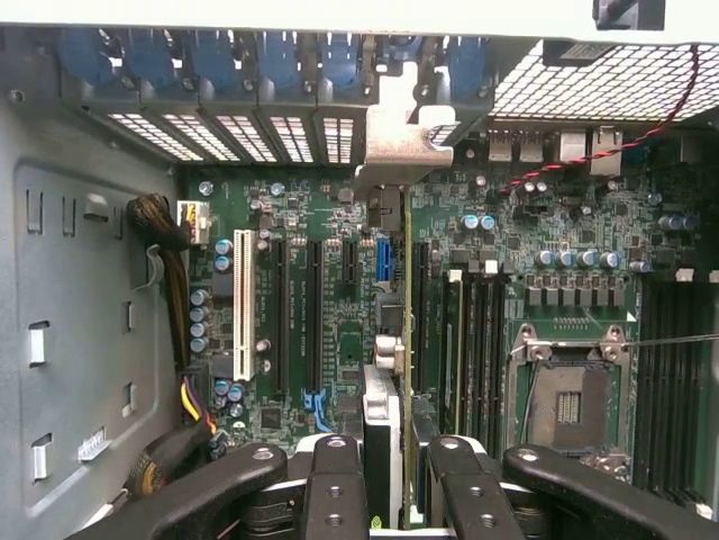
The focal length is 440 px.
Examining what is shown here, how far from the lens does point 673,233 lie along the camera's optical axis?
0.270 meters

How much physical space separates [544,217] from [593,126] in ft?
0.185

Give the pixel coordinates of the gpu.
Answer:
[383, 394]

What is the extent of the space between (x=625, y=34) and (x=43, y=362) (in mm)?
199

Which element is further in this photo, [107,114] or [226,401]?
[226,401]

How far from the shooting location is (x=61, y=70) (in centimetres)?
14.9

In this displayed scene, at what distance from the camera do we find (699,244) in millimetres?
271

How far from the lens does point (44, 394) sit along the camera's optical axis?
0.479ft

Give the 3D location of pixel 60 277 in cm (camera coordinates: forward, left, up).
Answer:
(15.4, 10.5, -0.1)

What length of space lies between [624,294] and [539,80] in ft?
0.516

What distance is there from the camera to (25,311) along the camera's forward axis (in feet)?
0.451

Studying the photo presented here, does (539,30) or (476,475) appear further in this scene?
(539,30)

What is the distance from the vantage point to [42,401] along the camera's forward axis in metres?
0.145

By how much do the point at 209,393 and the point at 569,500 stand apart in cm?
21.5

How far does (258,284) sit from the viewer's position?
0.261m

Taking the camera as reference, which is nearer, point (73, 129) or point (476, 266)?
point (73, 129)

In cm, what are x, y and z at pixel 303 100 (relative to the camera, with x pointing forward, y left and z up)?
(15.3, 1.9, 6.1)

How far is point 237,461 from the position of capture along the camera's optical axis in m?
0.098
